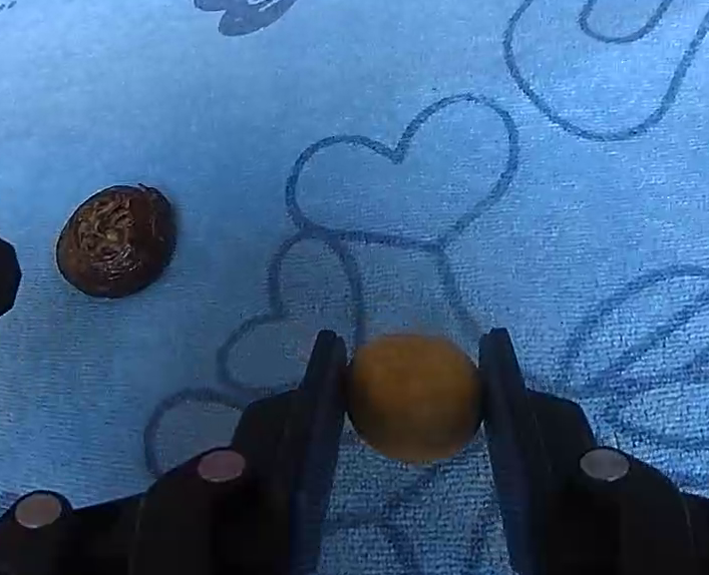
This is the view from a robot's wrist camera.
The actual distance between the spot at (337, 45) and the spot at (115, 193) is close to 0.114 metres.
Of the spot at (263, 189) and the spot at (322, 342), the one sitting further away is the spot at (263, 189).
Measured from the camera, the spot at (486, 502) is 0.131 metres away.
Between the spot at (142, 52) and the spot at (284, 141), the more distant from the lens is the spot at (142, 52).
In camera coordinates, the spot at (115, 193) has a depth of 0.187 metres.
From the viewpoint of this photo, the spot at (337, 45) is 0.242 metres away.
